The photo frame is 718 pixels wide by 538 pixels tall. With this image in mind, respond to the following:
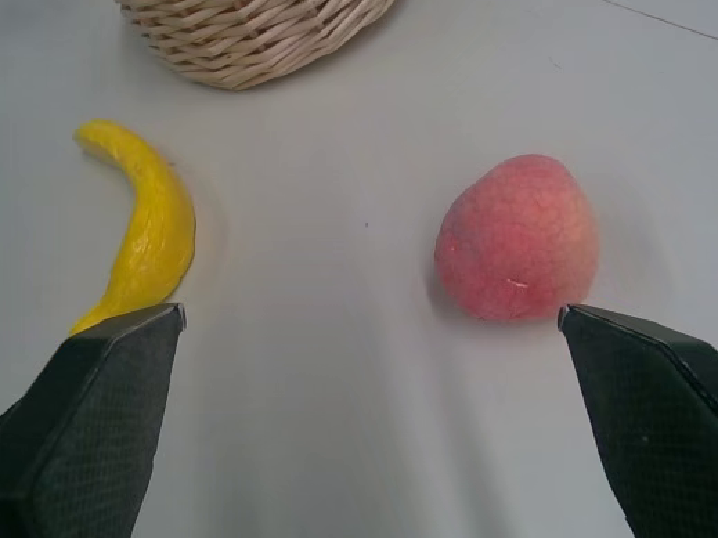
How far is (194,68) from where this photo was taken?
12.60 inches

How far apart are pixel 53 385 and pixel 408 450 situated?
0.166 m

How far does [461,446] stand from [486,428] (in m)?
0.012

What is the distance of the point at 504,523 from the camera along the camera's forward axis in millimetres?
189

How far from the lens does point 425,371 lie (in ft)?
0.733

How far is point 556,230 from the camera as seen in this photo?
182mm

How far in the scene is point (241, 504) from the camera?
213mm

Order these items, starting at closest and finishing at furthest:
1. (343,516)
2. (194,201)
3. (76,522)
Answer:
1. (76,522)
2. (343,516)
3. (194,201)

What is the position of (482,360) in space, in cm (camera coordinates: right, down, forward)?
(4.9, 3.6, 22.0)

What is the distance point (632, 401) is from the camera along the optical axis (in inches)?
3.16

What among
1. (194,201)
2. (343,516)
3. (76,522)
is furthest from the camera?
(194,201)

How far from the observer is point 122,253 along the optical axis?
24.5 cm

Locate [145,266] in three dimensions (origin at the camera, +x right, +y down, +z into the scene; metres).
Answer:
(-0.097, -0.001, 0.243)

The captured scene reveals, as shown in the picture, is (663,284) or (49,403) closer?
(49,403)

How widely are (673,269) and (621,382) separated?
15.7 cm

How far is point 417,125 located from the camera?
291 mm

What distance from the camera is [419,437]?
0.692ft

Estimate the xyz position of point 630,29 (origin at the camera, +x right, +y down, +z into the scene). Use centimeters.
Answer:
(14.3, -12.6, 29.1)

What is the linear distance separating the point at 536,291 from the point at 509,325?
0.120 feet

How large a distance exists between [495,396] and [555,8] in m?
0.227

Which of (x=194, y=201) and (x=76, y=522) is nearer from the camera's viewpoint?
(x=76, y=522)

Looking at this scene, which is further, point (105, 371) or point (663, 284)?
point (663, 284)

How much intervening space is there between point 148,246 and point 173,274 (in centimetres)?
1.9
